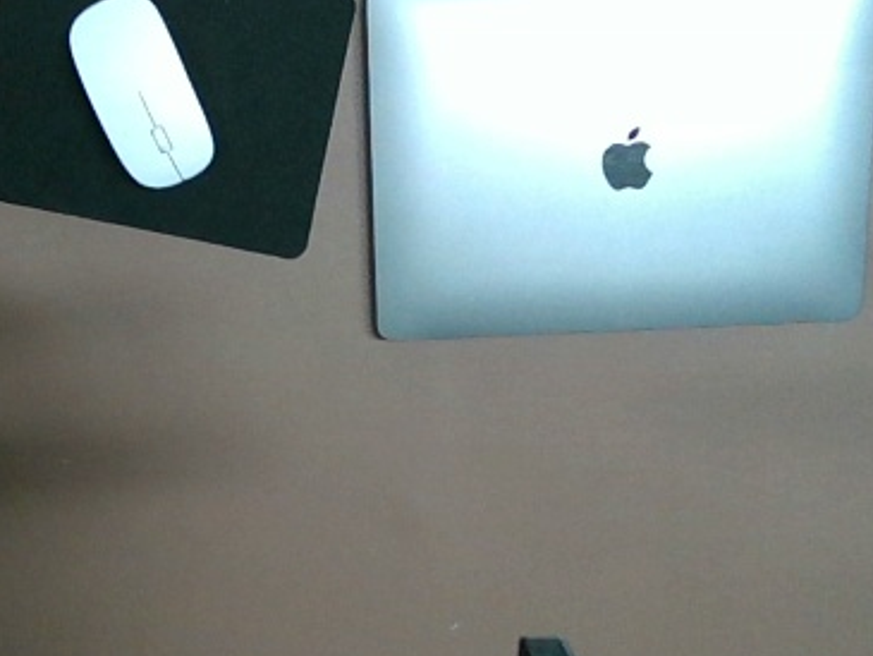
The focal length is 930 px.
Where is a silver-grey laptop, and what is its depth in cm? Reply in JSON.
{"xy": [623, 152], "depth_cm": 55.1}
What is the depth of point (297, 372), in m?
0.584
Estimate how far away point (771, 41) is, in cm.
54.0
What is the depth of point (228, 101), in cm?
55.0
